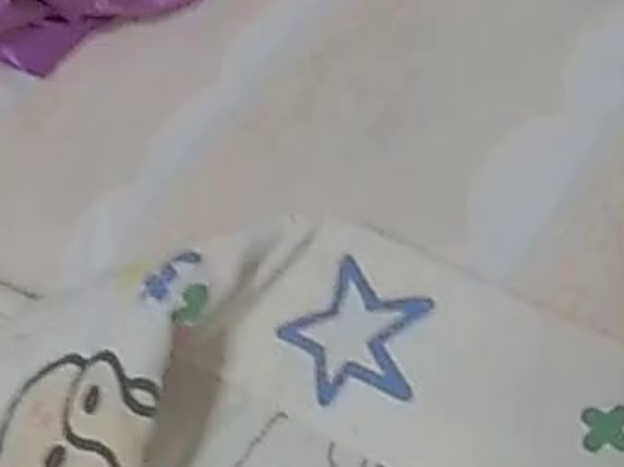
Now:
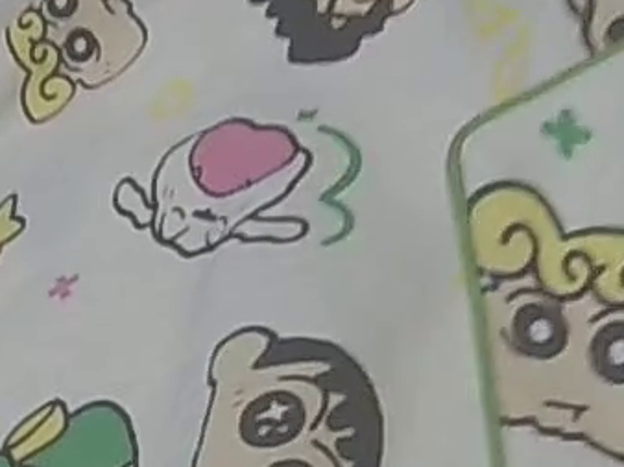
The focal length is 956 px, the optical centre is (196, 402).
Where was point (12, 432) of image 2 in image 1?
out of view
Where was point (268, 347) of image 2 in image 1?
out of view
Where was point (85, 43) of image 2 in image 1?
out of view
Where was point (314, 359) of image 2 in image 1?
out of view
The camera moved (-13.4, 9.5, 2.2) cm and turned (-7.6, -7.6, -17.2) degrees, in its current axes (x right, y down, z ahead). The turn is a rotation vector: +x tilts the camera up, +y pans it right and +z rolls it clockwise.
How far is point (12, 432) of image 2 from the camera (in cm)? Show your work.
In image 1: out of view, so can't triangulate
Depth by eye ≈ 21.0 cm
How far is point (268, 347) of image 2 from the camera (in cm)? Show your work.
In image 1: out of view, so can't triangulate
Depth by eye ≈ 17.0 cm
